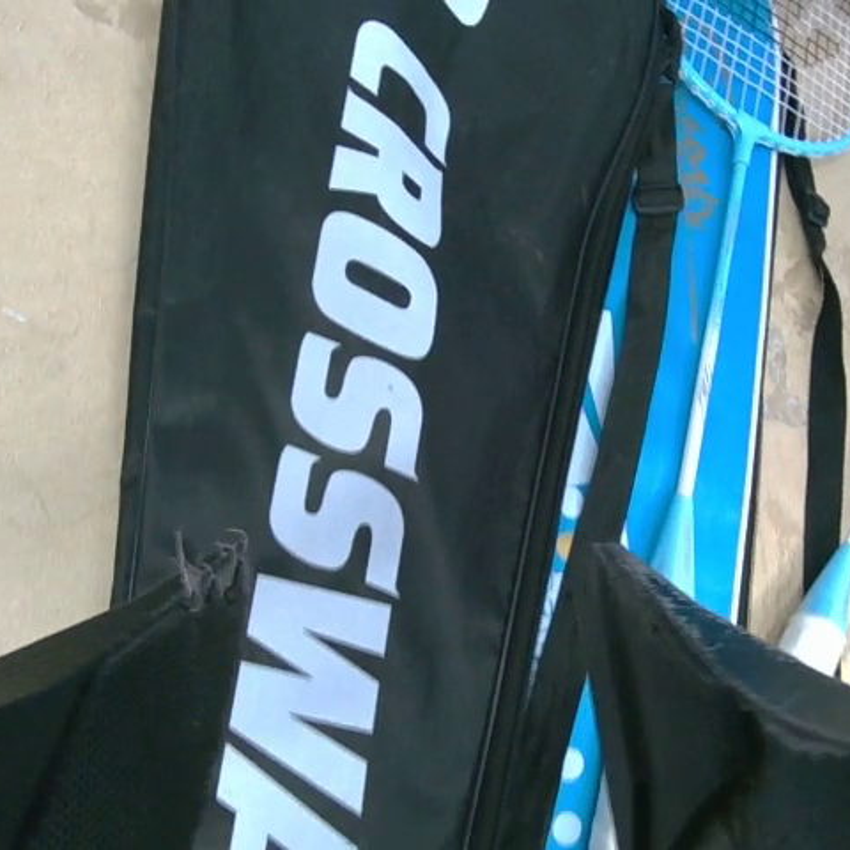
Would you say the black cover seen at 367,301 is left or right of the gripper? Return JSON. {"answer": "left"}
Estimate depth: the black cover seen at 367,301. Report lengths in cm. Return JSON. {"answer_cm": 28.3}
